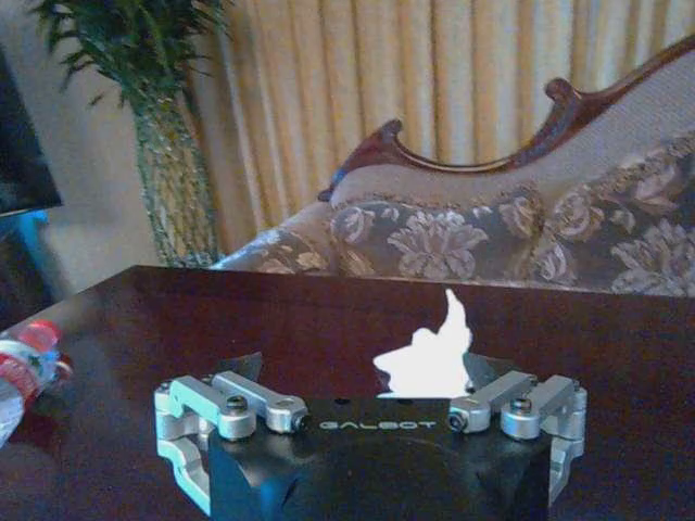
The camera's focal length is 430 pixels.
What is the distance between the camera and the bottle near (22, 364) in m? Digits only.
0.35

Find the depth of the tissue near (428, 352). Measure in m. Digits only.
0.31

Give the depth of the surface at (205, 55) relative to the camera. Measure in m. Digits only.
2.26

Any idea how far the bottle near (22, 364) is from the surface at (502, 195) in m? Digits only.
1.32

What depth would a depth sensor at the camera report for the surface at (502, 195) in m? Digits only.
1.37

